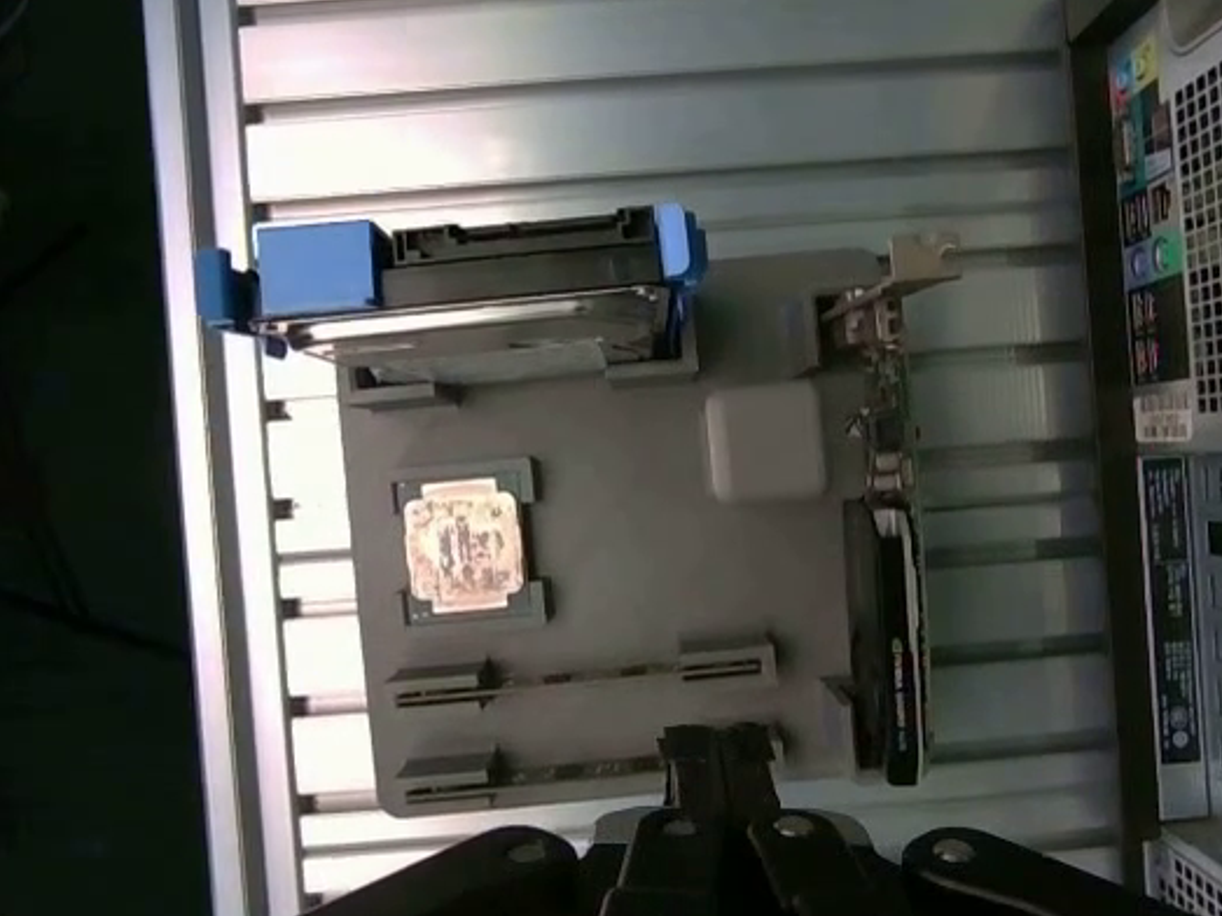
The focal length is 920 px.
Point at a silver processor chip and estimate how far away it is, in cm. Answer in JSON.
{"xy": [463, 533], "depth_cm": 34.6}
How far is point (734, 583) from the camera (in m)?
0.36
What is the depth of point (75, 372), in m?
1.19
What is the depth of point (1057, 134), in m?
0.37
